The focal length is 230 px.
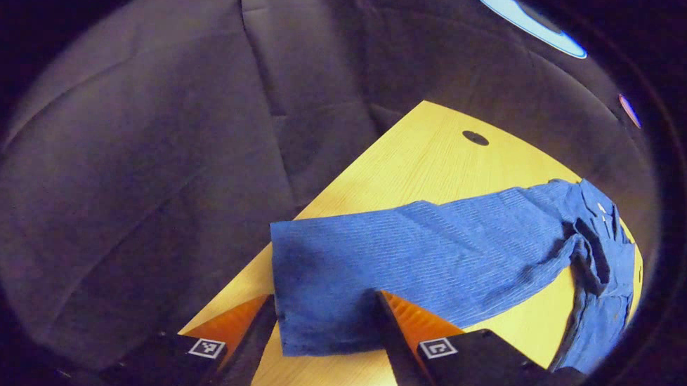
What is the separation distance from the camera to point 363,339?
0.123m

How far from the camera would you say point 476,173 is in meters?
0.295

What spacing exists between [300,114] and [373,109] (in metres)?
0.200

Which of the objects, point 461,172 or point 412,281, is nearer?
point 412,281

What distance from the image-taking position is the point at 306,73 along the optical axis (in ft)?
1.345

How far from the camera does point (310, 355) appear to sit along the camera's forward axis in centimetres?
11.3

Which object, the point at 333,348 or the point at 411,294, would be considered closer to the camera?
the point at 333,348

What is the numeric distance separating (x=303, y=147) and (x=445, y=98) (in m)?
0.355

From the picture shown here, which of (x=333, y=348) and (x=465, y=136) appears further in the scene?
(x=465, y=136)

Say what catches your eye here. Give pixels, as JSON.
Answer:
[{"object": "table", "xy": [422, 145]}]

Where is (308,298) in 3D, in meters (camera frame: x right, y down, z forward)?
(-0.025, 0.087, 0.146)

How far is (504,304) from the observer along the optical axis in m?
0.134

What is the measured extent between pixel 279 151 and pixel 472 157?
0.385 metres

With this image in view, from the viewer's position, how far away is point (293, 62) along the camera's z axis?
37.5cm

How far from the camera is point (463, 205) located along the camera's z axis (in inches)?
9.14

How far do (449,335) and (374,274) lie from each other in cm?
9.5

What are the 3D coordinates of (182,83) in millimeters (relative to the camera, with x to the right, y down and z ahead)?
(-239, -208, 245)

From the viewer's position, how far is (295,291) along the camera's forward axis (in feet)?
0.490
